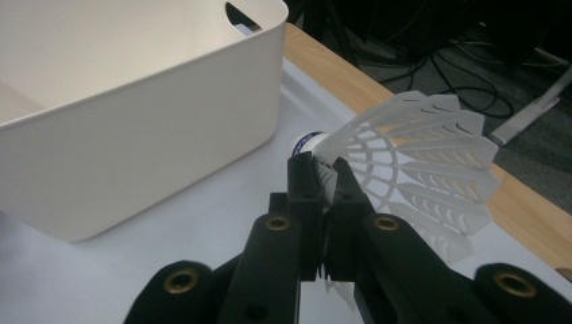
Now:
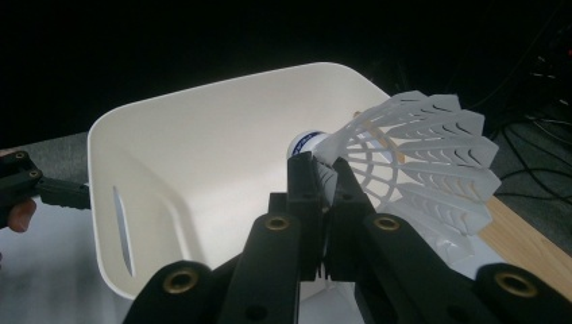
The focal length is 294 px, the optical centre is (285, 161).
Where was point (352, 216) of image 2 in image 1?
on the gripper
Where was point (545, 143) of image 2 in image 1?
[467, 64]
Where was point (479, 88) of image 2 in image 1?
[403, 13]
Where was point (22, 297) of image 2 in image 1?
out of view
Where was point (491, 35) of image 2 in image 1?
out of view
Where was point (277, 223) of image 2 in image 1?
on the gripper
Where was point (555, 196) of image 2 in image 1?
[474, 110]
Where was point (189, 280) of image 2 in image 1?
on the gripper
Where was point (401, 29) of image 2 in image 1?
out of view
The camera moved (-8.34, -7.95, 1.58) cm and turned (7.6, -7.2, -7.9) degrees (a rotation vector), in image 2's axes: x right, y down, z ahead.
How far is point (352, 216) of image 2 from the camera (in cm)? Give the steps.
Match in image 1: it moves with the camera, so can't triangulate
Depth by eye ~ 7.7 cm
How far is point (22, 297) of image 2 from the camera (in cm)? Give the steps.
Match in image 1: out of view, so can't triangulate
Depth by eye ~ 28.4 cm
